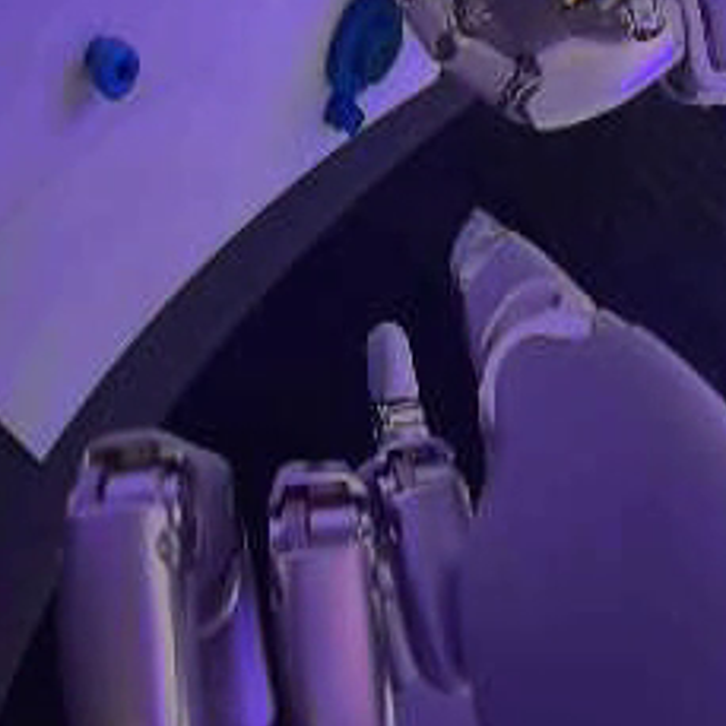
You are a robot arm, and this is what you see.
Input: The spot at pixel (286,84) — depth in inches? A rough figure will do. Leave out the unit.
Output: 9
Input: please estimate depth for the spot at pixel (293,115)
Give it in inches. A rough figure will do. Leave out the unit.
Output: 10
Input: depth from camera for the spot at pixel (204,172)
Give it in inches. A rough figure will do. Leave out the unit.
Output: 8
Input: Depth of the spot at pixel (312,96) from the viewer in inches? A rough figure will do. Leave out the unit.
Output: 10
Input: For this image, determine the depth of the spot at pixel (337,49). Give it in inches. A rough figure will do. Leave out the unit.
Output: 9
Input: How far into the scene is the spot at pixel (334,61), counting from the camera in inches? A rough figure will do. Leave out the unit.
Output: 9
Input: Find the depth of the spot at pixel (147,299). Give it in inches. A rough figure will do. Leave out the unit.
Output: 9
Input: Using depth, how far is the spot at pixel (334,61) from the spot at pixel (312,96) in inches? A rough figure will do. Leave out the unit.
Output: 1
